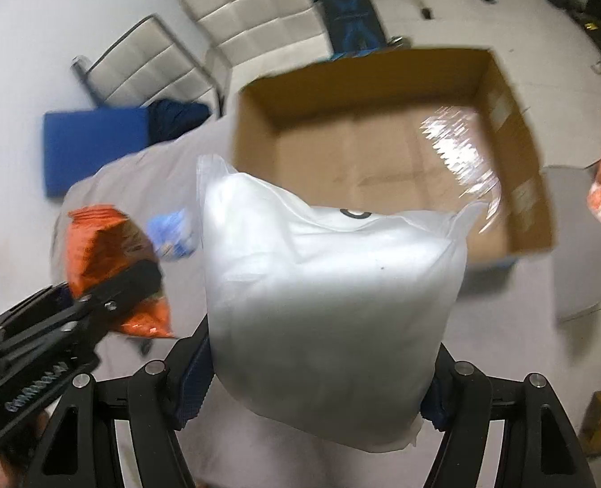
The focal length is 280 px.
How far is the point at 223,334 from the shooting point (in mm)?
84

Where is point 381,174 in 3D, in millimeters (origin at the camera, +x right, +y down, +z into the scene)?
(130, -113, 423)

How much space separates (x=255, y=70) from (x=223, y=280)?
3.864 ft

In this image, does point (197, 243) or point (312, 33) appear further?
point (312, 33)

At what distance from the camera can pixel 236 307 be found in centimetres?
7.9

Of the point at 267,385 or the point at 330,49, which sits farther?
the point at 330,49

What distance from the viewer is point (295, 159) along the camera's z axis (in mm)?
481

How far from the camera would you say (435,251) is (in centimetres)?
6.8

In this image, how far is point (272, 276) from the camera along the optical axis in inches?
2.97

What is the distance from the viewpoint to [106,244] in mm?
139

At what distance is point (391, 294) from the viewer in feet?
0.225

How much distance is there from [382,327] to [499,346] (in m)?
0.405

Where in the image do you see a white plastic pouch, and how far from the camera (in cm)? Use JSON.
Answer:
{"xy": [328, 316], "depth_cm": 7.3}

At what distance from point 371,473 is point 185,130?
1228 mm

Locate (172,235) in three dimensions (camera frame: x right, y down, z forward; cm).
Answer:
(-29.5, -1.9, 58.7)

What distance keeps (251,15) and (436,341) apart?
1.163m

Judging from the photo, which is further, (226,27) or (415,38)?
(415,38)

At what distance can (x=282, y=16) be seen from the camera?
2.592ft
